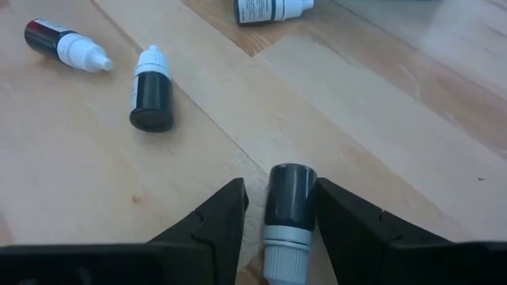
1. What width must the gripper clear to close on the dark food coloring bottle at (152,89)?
I'd estimate 17 millimeters.
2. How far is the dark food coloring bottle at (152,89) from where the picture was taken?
About 113 millimeters.
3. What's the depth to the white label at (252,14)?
I'd say 150 millimeters.
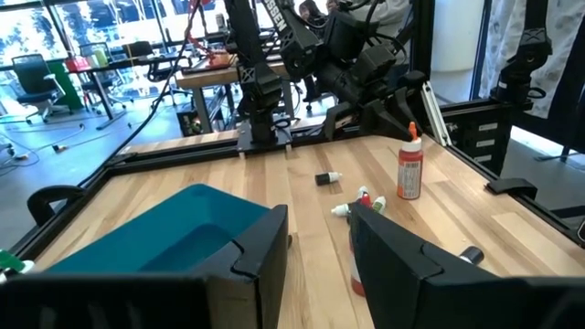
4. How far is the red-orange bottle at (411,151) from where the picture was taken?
About 423 millimeters.
